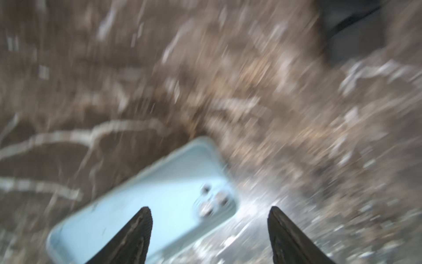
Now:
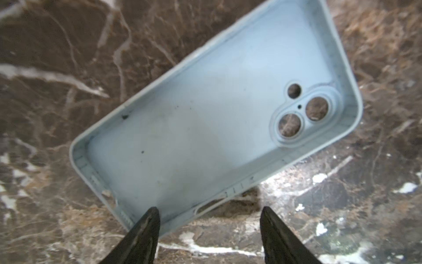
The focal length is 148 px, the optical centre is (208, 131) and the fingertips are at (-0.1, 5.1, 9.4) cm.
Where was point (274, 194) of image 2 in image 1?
[201, 254]
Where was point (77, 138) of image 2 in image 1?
[55, 227]
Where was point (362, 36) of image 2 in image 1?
[239, 159]
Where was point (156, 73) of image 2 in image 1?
[119, 180]
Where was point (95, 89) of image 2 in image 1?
[73, 196]
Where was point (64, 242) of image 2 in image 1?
out of view
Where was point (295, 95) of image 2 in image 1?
[206, 192]
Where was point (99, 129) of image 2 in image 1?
[72, 219]
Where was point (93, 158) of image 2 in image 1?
[64, 239]
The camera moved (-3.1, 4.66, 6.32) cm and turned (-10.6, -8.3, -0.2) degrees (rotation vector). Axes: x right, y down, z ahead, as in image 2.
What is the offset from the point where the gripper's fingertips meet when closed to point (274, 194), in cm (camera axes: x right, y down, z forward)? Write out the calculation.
Same point in image 1: (201, 254)
Lens distortion: small
Without the rotation = (201, 254) rotated by (10.6, 8.3, 0.2) degrees = (222, 214)
Disparity in x = 222 - 274 = -52 px
Pixels from centre = 222 - 208 = 14 px
Depth = (focal length * move right - pixels from centre * move ahead) / disparity = (148 * (-3.1) - 14 * 6.32) / (-52) = (-458.8 - 88.48) / (-52) = -547.28 / (-52) = 10.5 cm
Right of the camera ~ 4.7 cm
Down from the camera ~ 4.1 cm
From the fingertips = (right, down, depth) - fingertips = (4.7, 4.1, 10.5) - (-0.1, 5.1, 9.4) = (4.8, -1.0, 1.1) cm
Is that point where the fingertips would close? maybe
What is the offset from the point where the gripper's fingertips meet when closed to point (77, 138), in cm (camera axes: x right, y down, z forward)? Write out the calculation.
Same point in image 1: (55, 227)
Lens distortion: small, but non-square pixels can throw off triangulation
Depth by eye ~ 8.7 cm
Right of the camera = (x - centre x) * depth / focal length = (77 - 208) * 8.7 / 148 = -7.7 cm
Down from the camera = (y - centre y) * depth / focal length = (138 - 131) * 8.7 / 148 = 0.4 cm
From the fingertips = (right, down, depth) - fingertips = (-7.7, 0.4, 8.7) - (-0.1, 5.1, 9.4) = (-7.6, -4.7, -0.7) cm
Is that point where the fingertips would close? no
